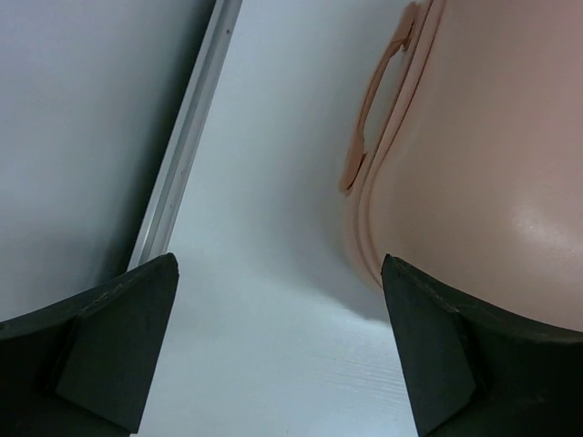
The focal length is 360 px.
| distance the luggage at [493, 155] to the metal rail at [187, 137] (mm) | 335 |
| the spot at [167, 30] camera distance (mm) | 451 |
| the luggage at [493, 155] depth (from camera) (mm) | 206 |
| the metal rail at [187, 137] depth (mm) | 427 |
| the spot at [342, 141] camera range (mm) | 427 |
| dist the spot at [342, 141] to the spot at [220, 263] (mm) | 200 |
